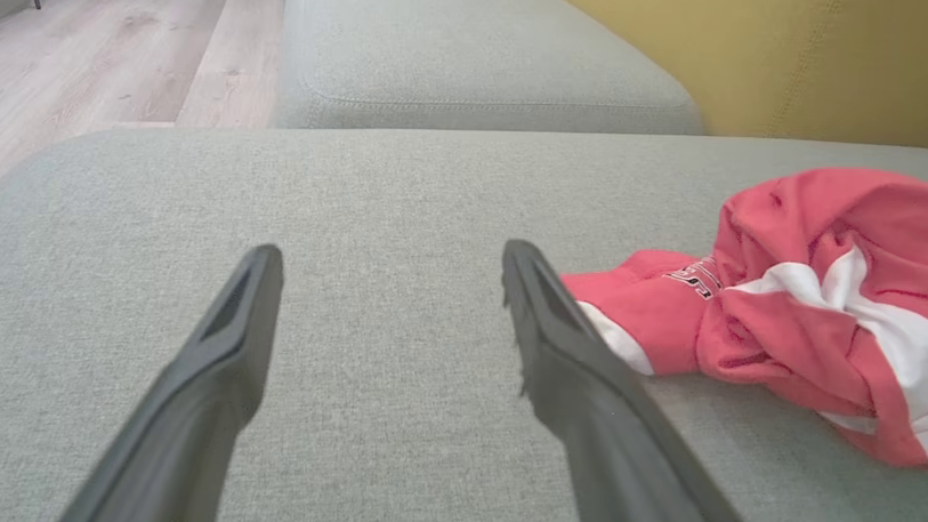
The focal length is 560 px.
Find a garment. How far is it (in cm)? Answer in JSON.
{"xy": [877, 303], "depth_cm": 23.5}
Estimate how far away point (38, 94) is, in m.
1.391
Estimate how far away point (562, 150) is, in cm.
49.4
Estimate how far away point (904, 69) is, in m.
0.657
